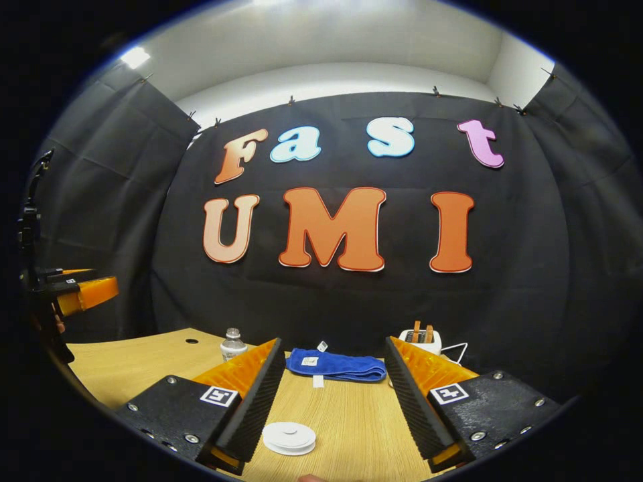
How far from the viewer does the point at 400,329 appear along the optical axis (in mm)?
620

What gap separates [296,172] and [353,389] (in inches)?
34.79

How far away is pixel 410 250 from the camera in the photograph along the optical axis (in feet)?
2.096

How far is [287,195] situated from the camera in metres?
0.790

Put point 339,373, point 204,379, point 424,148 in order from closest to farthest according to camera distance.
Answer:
point 204,379 < point 339,373 < point 424,148

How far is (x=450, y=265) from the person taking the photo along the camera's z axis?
587mm

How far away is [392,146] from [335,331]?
82.4 centimetres

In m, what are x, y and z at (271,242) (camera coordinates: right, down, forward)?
(-0.182, 0.006, 0.768)

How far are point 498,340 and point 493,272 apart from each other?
29.0cm

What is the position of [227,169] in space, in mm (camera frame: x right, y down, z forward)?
(-473, -409, 944)

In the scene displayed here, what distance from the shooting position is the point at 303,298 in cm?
71.6

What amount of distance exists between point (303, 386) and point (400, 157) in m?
0.930

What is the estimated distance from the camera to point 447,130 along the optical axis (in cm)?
71.3

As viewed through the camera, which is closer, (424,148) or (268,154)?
(424,148)

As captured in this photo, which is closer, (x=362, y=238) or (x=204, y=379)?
(x=204, y=379)

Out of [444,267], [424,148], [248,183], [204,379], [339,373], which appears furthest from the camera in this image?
[248,183]

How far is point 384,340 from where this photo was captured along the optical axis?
2.071 feet

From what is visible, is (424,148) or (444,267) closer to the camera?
(444,267)

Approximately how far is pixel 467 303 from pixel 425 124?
2.799 feet

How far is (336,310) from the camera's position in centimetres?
68.4

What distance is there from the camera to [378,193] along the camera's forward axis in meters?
0.697

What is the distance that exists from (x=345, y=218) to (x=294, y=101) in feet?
3.094

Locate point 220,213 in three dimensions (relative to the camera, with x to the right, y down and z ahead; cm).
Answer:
(-43.9, -13.5, 85.4)
